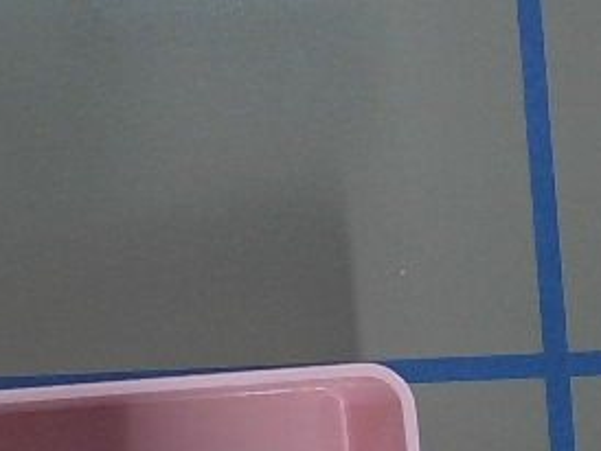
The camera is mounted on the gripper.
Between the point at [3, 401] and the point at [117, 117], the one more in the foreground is the point at [3, 401].
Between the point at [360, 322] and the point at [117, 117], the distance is 5 in.
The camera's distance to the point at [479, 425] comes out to 17 in.
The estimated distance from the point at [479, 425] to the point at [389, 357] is 2 in.
